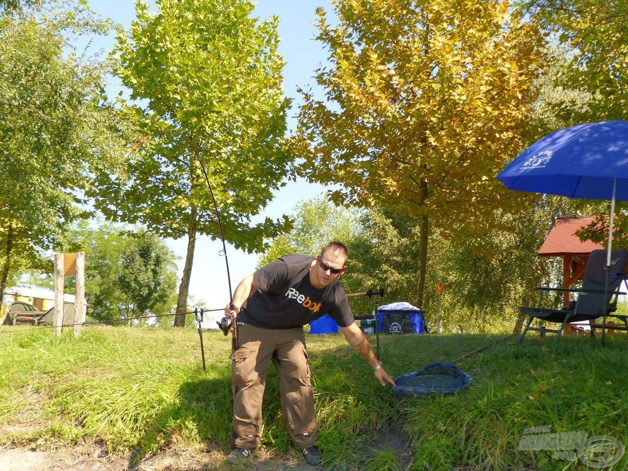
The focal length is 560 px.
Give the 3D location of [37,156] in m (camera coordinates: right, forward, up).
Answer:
(-6.82, 13.80, 1.94)

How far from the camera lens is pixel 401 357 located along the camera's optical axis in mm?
7465

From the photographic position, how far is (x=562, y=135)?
7070mm

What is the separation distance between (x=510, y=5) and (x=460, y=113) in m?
2.70

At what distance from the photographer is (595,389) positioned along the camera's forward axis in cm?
504

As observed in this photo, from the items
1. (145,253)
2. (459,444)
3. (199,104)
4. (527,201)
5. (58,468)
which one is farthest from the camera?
(145,253)

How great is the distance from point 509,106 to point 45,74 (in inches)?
420

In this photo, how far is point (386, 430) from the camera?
221 inches

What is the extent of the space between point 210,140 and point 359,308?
18465mm

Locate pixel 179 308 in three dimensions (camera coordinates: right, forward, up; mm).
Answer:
(-4222, 17594, -2293)

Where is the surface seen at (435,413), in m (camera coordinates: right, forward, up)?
(1.15, 5.28, -1.68)

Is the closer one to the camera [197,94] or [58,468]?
[58,468]

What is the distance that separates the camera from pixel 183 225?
17.5 meters

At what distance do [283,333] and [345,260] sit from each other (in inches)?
42.1

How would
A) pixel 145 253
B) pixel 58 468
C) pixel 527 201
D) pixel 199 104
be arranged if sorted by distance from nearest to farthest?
pixel 58 468 → pixel 527 201 → pixel 199 104 → pixel 145 253

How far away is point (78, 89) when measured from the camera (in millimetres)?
13344

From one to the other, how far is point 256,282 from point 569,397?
2980 millimetres

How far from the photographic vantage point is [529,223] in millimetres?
22891

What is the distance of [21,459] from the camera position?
612 centimetres

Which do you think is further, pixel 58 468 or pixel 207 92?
pixel 207 92

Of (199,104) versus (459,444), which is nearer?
(459,444)

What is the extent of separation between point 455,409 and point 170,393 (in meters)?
3.26

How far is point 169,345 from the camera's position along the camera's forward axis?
933 centimetres
